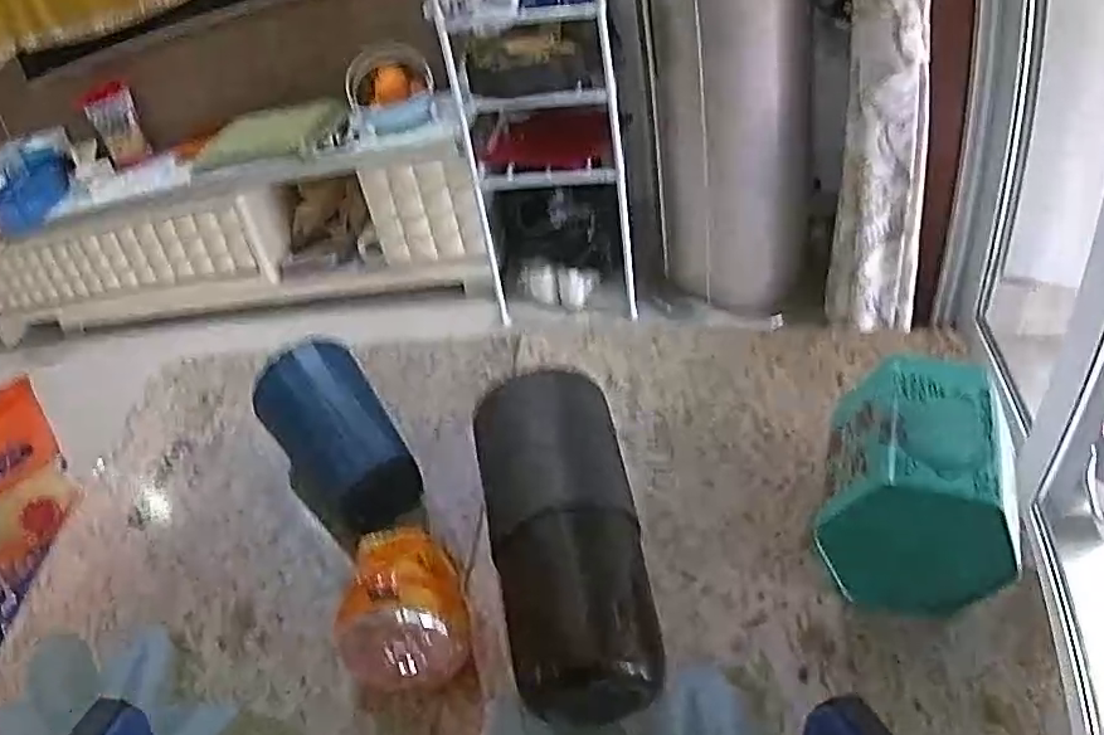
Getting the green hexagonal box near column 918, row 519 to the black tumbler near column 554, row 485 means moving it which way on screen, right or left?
left
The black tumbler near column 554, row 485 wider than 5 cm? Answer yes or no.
yes
